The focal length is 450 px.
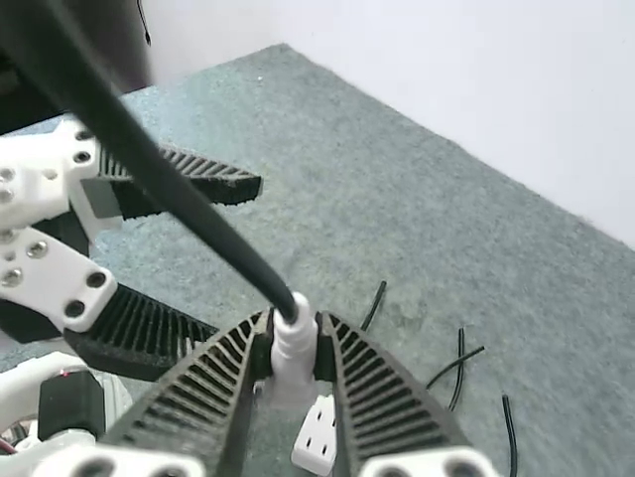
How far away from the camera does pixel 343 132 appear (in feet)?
2.009

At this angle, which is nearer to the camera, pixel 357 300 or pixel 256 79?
pixel 357 300

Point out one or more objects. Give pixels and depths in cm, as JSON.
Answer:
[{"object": "white plug", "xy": [290, 356], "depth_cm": 11.2}, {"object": "socket", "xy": [319, 437], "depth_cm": 32.2}]

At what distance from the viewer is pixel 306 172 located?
55.3 cm

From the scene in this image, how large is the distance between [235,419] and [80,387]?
0.661 feet

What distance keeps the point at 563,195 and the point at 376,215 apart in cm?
21.9

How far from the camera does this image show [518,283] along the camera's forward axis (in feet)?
1.471

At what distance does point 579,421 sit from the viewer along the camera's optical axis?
358mm

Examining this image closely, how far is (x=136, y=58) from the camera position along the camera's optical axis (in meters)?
1.346

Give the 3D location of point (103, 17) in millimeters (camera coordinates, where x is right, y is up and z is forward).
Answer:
(-692, 686, 1387)

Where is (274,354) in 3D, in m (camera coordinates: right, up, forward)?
(-0.013, -0.029, 0.113)

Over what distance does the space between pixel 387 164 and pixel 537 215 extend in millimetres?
185

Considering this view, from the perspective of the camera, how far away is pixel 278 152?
0.578 m

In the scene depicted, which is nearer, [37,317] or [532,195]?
[37,317]

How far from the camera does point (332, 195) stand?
20.70 inches

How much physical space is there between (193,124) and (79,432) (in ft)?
1.521

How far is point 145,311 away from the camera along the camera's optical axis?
5.37 inches

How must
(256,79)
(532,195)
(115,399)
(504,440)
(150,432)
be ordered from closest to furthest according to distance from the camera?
(150,432) → (115,399) → (504,440) → (532,195) → (256,79)
